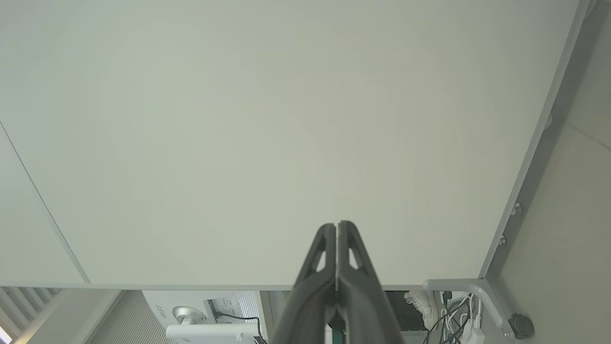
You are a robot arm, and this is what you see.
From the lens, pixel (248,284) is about 0.89 m away.
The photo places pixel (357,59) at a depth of 0.61 m.
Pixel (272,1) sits 0.58 m from the camera.
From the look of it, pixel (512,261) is 0.80 m from the camera.
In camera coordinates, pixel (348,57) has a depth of 0.61 m.
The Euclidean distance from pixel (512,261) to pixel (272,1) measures 0.90 m.
